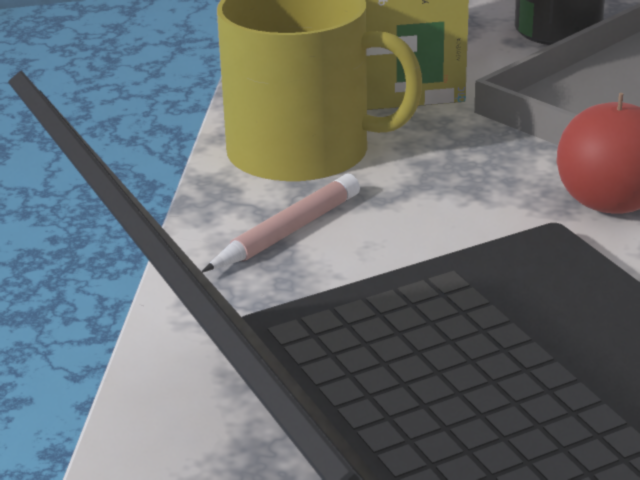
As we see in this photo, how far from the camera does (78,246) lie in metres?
2.527

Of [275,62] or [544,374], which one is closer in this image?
[544,374]

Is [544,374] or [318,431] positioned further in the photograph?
[544,374]

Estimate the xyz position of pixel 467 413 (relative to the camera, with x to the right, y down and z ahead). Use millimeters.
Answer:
(68, 80, 648)

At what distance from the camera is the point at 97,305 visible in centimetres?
236.1

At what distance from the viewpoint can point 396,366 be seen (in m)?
0.681

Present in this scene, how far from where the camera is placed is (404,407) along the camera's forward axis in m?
0.653

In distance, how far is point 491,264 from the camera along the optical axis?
2.495ft

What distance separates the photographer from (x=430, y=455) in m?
0.623

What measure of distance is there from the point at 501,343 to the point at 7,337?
1.704 metres

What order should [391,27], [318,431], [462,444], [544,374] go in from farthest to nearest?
[391,27] → [544,374] → [462,444] → [318,431]

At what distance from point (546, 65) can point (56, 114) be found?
49.6 centimetres

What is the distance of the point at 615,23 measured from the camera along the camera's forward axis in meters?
1.025

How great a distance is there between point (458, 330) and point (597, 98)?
31.1cm

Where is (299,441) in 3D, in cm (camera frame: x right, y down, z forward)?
(-0.6, 5.6, 39.1)

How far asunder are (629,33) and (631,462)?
0.505 meters

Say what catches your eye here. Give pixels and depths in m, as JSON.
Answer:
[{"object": "marker", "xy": [286, 222], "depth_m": 0.806}]

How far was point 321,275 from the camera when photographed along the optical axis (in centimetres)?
77.7
